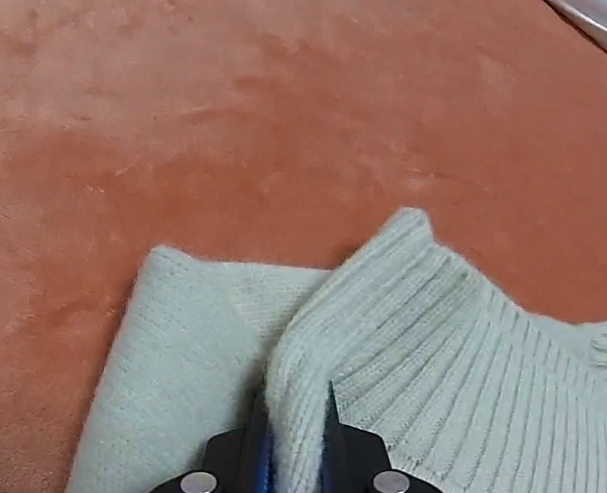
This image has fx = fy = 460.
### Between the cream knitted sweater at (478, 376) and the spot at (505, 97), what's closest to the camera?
cream knitted sweater at (478, 376)

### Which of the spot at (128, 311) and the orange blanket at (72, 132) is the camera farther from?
orange blanket at (72, 132)

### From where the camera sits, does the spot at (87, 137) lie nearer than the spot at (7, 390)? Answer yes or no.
no

